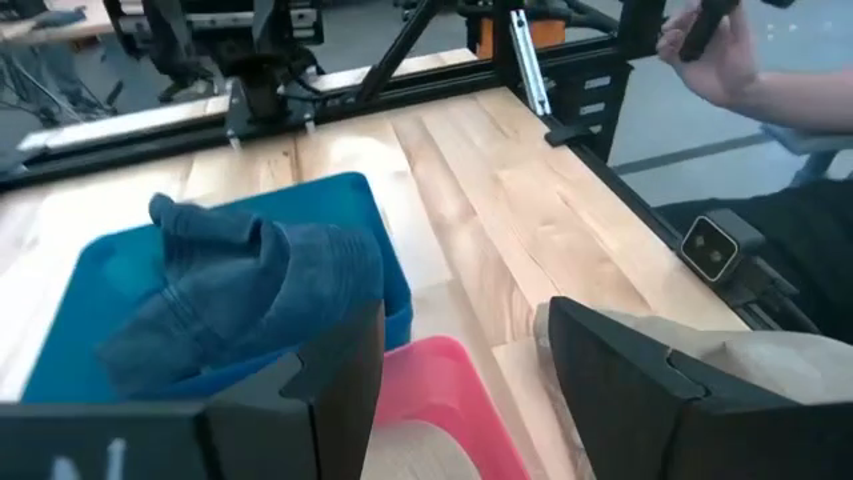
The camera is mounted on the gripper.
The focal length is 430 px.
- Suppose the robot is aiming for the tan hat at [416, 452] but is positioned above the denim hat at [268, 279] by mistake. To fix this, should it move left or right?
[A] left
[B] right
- B
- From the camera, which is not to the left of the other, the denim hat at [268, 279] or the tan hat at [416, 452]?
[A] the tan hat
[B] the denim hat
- A
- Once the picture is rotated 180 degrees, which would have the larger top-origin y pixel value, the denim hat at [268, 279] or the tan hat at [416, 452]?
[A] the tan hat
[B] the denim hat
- B
